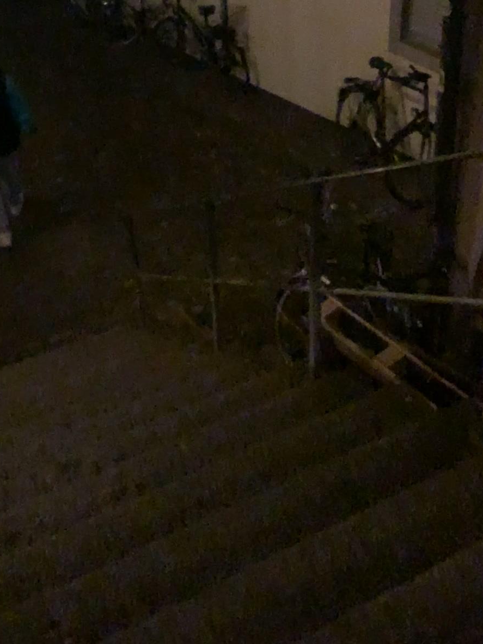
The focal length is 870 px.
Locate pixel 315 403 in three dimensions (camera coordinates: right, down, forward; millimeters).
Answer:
(264, 290, 3126)

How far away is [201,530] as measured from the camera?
2.31 meters

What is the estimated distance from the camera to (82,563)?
8.01 ft

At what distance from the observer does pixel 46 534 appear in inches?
106

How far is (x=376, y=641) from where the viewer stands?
1.58 metres

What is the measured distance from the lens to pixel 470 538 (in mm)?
1925

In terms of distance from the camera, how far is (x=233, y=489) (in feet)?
8.38

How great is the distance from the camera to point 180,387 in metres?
3.88

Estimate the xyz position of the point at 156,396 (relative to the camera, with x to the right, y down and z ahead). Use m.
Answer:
(-0.37, 0.32, 3.86)

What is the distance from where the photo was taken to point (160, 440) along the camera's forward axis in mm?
3200

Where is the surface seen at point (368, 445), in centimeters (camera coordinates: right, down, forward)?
(37, 35, 252)

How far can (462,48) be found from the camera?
3699 mm
